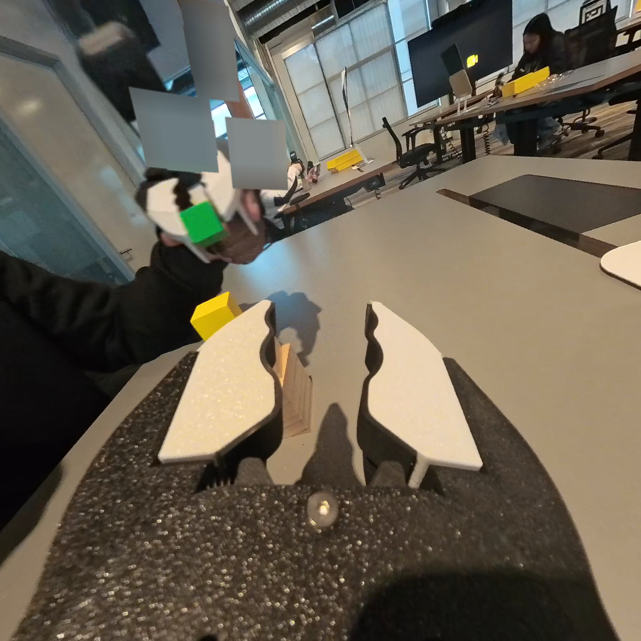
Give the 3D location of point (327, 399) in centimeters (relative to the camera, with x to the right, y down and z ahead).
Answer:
(0.6, 6.7, 22.8)

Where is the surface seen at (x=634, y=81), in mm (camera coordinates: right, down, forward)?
(1851, -1406, 1585)

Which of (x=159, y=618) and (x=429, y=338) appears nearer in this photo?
(x=159, y=618)

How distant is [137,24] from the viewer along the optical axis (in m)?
3.016

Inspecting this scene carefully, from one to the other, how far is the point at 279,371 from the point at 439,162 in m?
5.469

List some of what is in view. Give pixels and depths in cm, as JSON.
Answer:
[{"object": "dark mat", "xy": [562, 204], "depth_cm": 33.8}, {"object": "green cube", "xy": [202, 223], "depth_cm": 16.7}, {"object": "wooden cubes", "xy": [294, 392], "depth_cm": 20.1}, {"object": "yellow cube", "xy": [214, 313], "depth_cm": 17.0}]

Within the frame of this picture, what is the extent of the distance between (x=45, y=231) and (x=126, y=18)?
2.814 meters

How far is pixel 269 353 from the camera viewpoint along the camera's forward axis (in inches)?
3.98

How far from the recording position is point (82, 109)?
248.0cm

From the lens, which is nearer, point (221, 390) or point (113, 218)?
point (221, 390)

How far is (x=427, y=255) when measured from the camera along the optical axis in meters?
0.366

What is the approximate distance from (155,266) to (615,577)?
1.475 ft

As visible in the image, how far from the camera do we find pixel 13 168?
6.095 ft

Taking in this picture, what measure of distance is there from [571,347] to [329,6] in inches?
287.05

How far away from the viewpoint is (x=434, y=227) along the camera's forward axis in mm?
437

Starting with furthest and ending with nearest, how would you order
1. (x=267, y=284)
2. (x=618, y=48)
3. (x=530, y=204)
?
(x=618, y=48)
(x=267, y=284)
(x=530, y=204)

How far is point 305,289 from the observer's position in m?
0.432

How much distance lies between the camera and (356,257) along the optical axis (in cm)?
46.3
